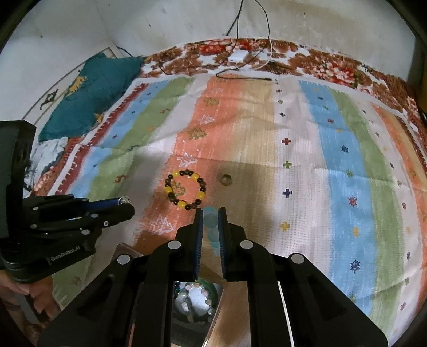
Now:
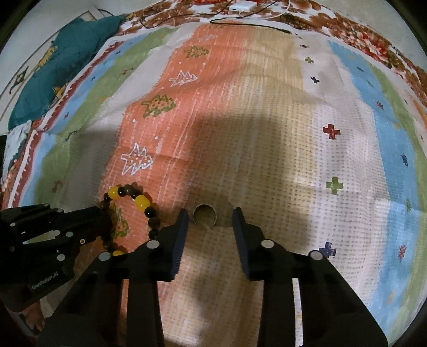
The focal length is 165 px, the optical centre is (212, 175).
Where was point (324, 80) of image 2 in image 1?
[288, 113]
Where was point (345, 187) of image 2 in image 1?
[292, 164]
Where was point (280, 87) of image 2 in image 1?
[259, 122]
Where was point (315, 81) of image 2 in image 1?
[282, 115]
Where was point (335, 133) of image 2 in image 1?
[288, 141]
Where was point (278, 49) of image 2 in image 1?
[261, 96]
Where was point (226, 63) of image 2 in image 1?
[229, 110]
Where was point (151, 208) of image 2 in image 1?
[200, 178]
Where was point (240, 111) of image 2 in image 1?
[239, 137]
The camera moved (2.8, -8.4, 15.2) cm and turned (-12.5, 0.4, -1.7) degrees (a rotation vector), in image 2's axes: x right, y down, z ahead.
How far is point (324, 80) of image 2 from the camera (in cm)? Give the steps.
Same point in image 1: (288, 113)
Lens distortion: too large to triangulate
Depth by eye ≈ 17.1 cm
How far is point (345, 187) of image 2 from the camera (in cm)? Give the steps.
Same point in image 1: (292, 164)
Lens distortion: too large to triangulate
Depth by eye ≈ 11.1 cm
